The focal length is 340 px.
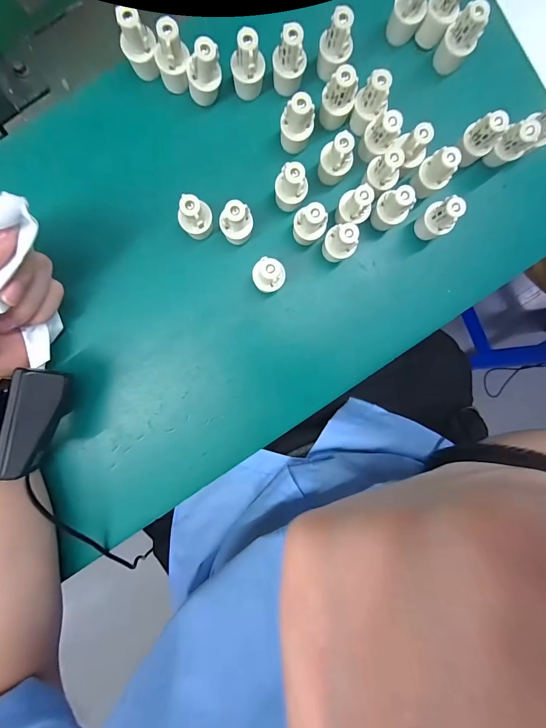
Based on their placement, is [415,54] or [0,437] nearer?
[0,437]

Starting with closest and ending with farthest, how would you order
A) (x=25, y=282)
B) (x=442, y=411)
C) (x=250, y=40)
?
(x=25, y=282)
(x=250, y=40)
(x=442, y=411)

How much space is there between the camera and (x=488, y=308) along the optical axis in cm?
102.0

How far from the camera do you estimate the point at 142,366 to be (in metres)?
0.272

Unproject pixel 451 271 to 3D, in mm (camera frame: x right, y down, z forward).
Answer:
(150, -77, 283)

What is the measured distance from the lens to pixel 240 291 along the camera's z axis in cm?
27.4

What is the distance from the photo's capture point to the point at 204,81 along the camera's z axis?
0.236m

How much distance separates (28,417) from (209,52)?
0.261m

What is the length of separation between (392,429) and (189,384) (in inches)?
9.18

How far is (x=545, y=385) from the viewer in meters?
1.029

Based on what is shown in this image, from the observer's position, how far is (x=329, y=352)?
27.9cm

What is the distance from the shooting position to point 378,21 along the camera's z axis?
0.261m

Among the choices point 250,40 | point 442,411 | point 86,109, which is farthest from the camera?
point 442,411

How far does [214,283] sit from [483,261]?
0.226 metres

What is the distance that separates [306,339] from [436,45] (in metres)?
0.248

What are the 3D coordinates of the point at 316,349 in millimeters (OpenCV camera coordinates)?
(36, -12, 279)

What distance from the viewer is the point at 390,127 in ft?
0.753

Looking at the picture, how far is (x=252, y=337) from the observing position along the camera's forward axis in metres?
0.279

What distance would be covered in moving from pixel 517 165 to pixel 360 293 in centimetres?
16.2

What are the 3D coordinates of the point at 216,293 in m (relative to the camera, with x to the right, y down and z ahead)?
(-0.045, -0.057, 0.273)

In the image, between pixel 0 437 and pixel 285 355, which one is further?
pixel 285 355

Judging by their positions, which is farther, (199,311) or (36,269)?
(199,311)

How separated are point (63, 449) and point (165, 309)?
138 millimetres
